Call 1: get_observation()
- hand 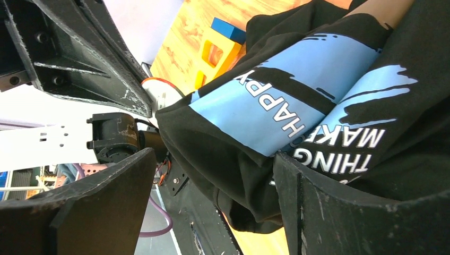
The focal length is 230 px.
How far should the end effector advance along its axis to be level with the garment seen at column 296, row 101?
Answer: 1.0 centimeters.
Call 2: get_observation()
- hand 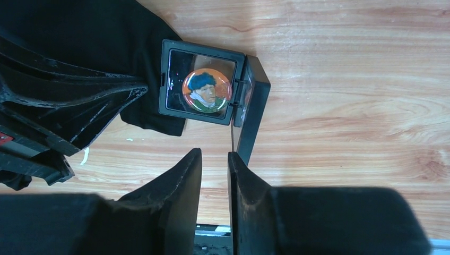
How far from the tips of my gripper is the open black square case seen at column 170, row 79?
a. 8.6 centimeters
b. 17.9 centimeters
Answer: a
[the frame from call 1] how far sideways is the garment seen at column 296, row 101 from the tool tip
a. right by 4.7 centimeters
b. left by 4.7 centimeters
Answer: a
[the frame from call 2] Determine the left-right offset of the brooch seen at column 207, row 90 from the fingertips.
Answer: Left by 0.8 centimeters.
